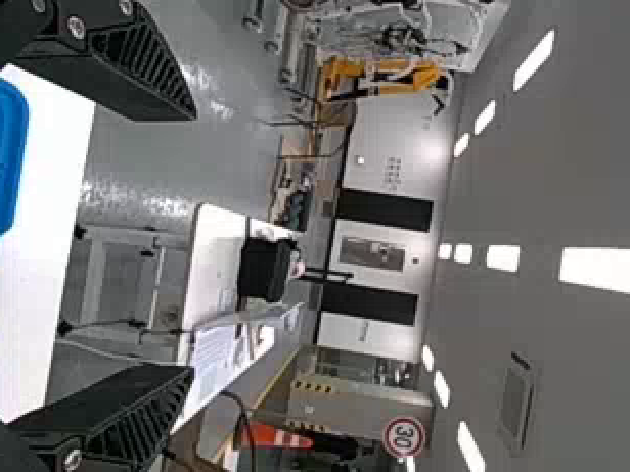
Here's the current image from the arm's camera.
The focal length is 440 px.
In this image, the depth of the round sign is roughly 5.05 m.
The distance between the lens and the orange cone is 4.72 m.
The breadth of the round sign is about 0.44 m.
